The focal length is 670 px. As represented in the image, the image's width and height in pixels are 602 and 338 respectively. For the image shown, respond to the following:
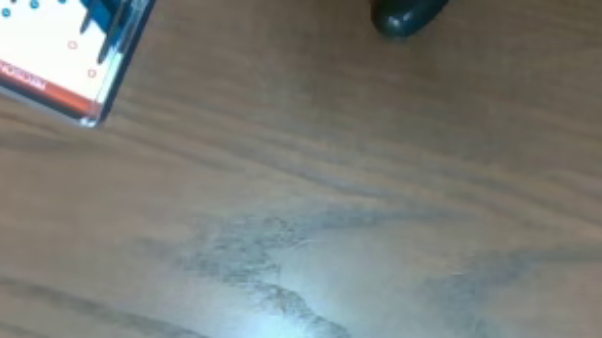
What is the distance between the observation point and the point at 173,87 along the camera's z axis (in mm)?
282

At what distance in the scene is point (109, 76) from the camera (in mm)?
281

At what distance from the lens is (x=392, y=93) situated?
10.75 inches

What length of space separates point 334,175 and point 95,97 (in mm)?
102

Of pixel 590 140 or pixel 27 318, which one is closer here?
pixel 590 140

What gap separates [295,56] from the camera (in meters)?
0.276

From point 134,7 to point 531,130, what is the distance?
16.8 cm

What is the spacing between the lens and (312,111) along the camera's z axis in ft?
0.909

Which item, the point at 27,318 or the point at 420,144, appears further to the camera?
the point at 27,318

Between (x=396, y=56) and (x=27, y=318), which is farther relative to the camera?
(x=27, y=318)

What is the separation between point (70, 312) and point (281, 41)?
14.5 cm

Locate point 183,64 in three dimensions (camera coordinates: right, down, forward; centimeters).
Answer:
(-4.7, -4.2, 28.1)

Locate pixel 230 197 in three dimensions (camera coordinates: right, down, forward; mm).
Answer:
(-28, 12, 283)

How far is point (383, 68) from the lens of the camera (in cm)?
27.3

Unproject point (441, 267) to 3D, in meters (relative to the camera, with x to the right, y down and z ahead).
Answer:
(0.060, 0.042, 0.276)

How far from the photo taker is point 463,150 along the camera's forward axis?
0.891 ft

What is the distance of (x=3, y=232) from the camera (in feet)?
0.964

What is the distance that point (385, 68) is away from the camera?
0.273 meters

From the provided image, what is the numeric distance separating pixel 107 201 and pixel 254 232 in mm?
63

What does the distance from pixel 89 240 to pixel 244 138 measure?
0.258 feet

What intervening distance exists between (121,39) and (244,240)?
3.73 inches
